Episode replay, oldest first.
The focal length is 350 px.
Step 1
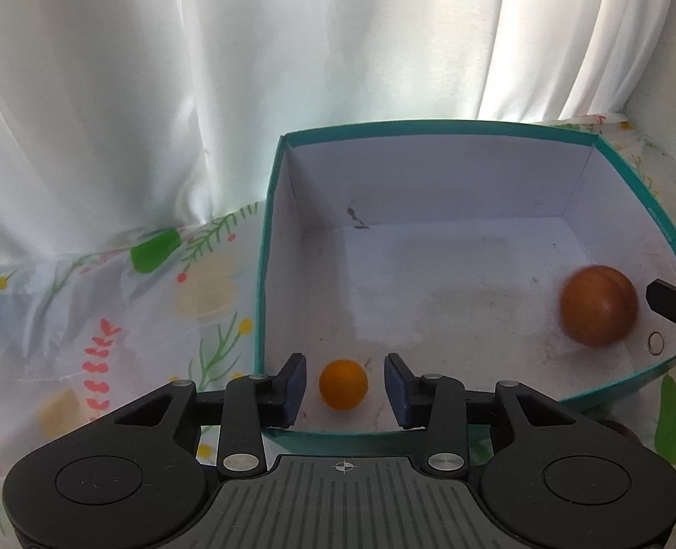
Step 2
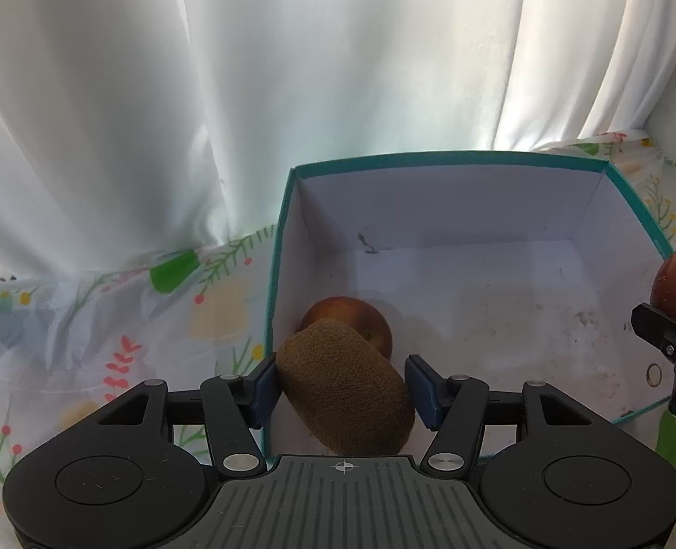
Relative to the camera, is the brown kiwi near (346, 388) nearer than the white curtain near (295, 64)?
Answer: yes
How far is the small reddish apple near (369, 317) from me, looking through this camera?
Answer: 236 mm
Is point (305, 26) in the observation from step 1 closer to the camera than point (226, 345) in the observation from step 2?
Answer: yes
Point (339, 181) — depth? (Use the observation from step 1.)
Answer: 280 mm
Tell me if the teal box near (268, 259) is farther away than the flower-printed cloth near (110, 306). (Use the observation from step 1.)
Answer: no
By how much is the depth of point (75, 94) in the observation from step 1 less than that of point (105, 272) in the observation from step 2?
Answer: 135 mm
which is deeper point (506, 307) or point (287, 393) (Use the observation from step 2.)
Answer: point (506, 307)
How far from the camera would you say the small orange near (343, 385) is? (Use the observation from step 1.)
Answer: 207 mm
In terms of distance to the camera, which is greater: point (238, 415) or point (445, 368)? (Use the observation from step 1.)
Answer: point (445, 368)
